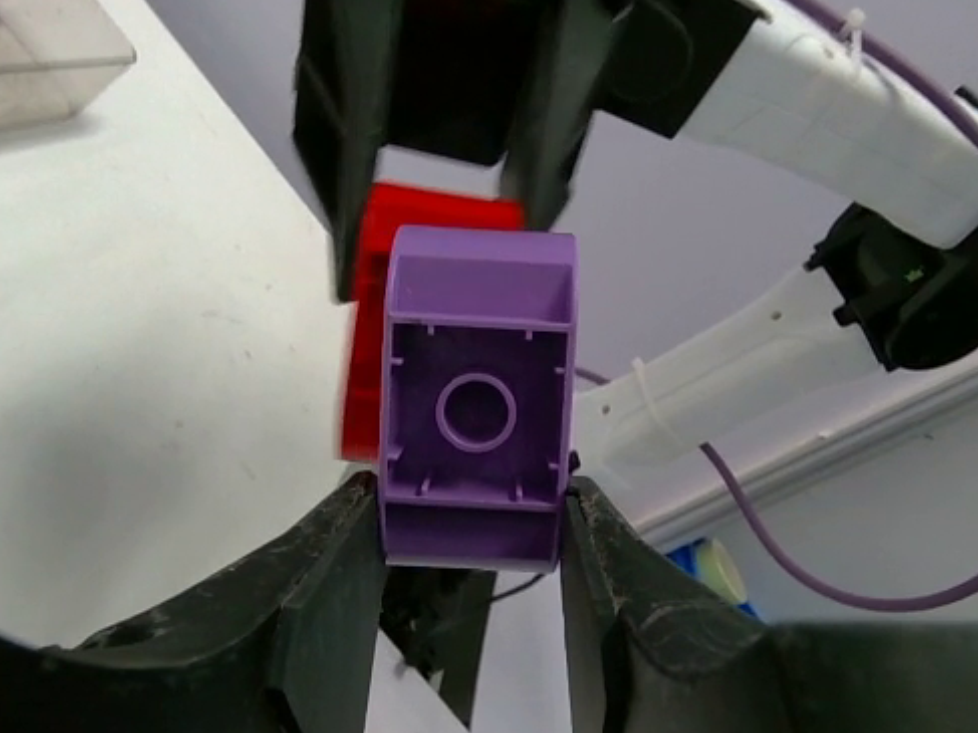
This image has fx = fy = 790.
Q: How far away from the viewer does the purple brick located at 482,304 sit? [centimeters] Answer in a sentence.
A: The purple brick located at 482,304 is at a depth of 13.4cm.
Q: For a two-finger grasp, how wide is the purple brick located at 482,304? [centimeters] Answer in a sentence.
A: The span of the purple brick located at 482,304 from edge to edge is 3.2cm.
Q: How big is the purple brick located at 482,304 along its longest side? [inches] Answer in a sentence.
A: The object referred to as the purple brick located at 482,304 is roughly 2.3in long.
